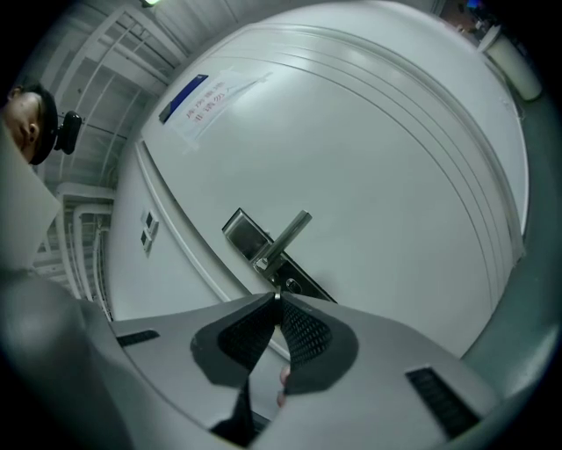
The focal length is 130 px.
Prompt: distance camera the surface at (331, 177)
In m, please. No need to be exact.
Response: 0.25

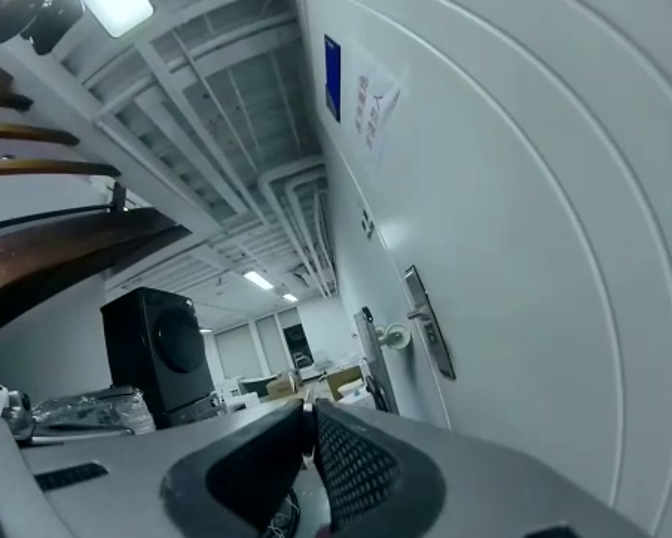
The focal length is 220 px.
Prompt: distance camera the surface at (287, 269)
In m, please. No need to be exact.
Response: 3.80

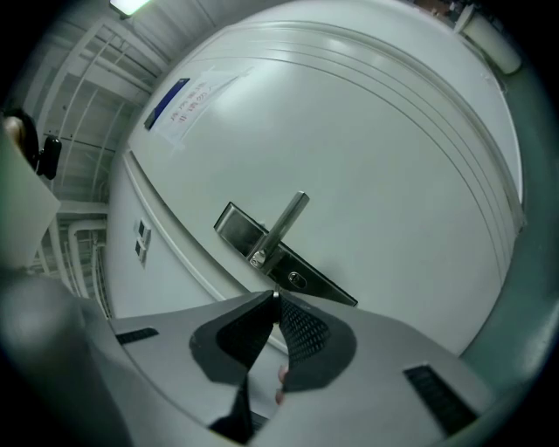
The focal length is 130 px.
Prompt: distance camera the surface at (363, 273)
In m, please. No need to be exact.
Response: 0.22

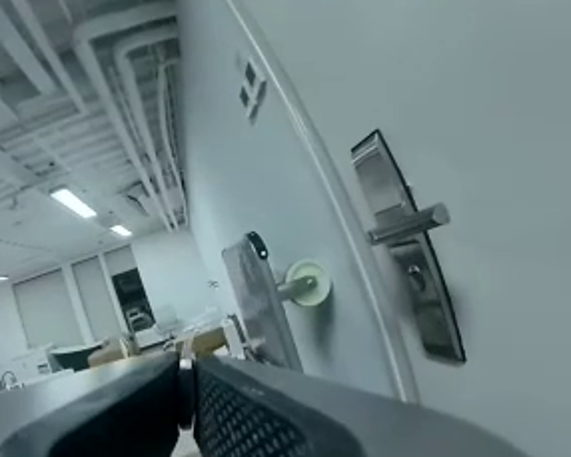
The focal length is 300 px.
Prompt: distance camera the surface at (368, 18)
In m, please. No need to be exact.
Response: 0.33

